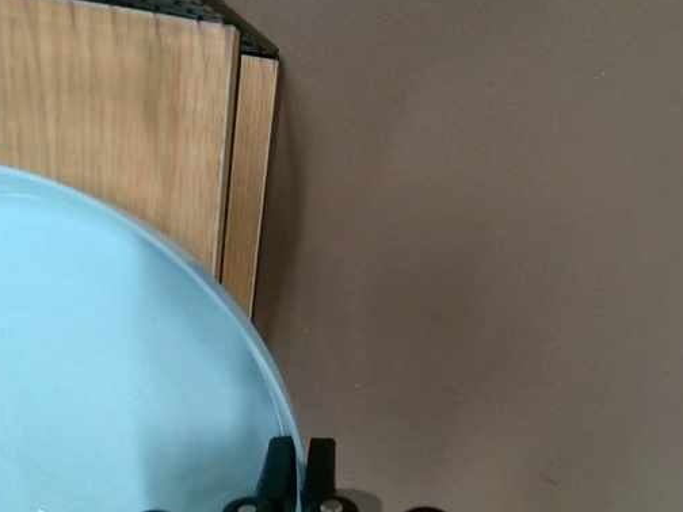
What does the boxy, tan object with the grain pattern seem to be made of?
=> Wood
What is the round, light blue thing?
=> A plate
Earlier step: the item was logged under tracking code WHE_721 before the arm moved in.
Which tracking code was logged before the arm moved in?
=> WHE_721
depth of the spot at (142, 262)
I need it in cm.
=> about 15.6 cm
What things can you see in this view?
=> A blue plate, a wooden object, black gripper fingers and a brown surface
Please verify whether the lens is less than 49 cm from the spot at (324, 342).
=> yes
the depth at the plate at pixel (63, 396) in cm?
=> about 17.5 cm
